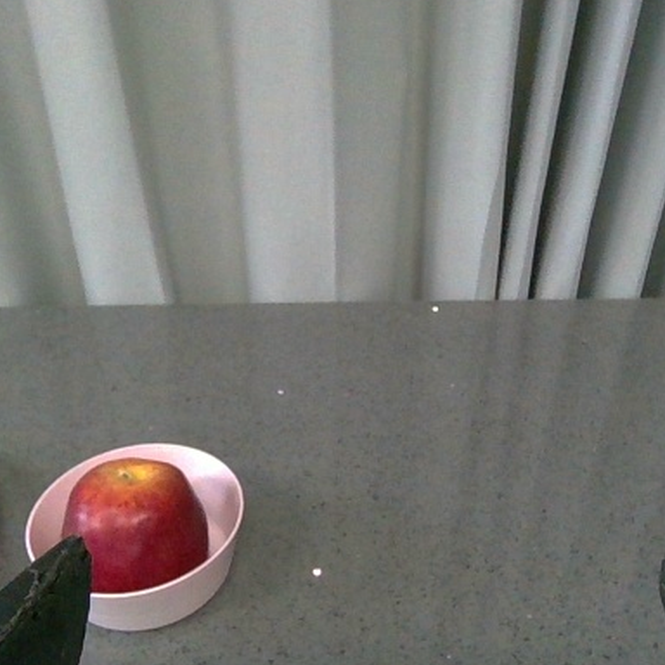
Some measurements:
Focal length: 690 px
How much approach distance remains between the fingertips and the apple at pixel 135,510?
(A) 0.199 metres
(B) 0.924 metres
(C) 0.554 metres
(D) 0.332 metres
(A) 0.199 metres
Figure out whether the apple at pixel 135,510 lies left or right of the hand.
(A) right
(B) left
(B) left
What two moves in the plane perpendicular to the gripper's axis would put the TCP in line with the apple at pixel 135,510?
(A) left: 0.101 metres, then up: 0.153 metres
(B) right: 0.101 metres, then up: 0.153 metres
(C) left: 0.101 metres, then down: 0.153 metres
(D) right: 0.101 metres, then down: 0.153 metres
(C) left: 0.101 metres, then down: 0.153 metres
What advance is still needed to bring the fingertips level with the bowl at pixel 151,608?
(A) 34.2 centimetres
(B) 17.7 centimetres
(B) 17.7 centimetres
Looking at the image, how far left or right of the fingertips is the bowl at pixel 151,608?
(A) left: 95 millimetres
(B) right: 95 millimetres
(A) left: 95 millimetres
